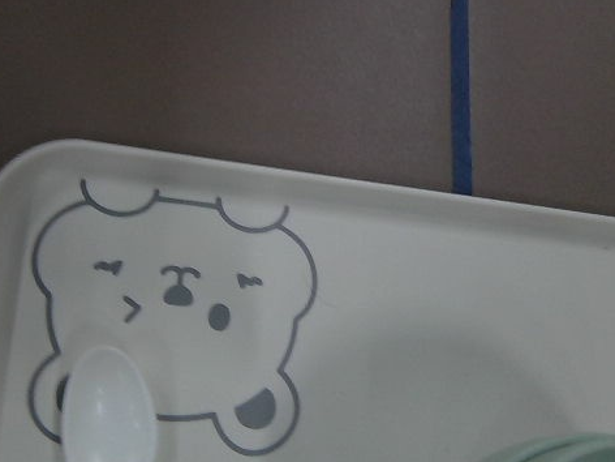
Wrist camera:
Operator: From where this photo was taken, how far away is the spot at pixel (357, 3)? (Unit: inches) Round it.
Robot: approximately 11 in
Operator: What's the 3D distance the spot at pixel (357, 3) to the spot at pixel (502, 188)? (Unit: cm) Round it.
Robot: approximately 11 cm
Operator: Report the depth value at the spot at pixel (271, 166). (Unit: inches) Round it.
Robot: approximately 10 in
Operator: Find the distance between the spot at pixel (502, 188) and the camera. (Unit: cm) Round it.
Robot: approximately 29 cm
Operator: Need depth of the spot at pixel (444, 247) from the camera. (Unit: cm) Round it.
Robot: approximately 28 cm
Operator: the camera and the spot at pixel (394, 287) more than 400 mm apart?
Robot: no
